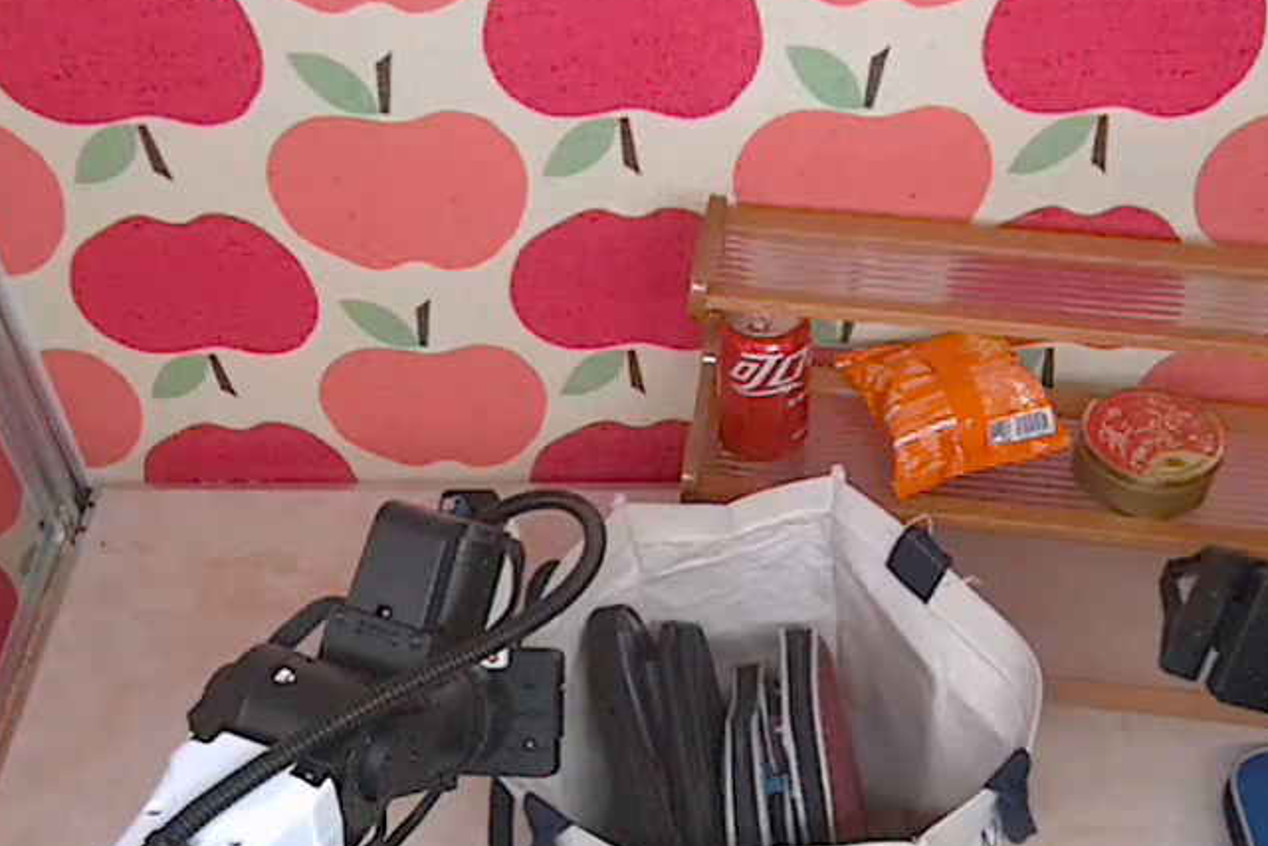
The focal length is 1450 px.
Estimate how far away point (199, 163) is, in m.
1.044
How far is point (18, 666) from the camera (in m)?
1.184
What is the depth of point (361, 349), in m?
1.162
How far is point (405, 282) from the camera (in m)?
1.123
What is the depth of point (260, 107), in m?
1.010
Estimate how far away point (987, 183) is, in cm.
106.4
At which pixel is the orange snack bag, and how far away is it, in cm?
(961, 407), 101.3 cm
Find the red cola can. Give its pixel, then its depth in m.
(765, 357), 0.964 m
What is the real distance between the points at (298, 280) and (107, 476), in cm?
29.9
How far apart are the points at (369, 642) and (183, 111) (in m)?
0.575
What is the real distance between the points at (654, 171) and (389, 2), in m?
0.212
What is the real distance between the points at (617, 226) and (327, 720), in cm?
62.4
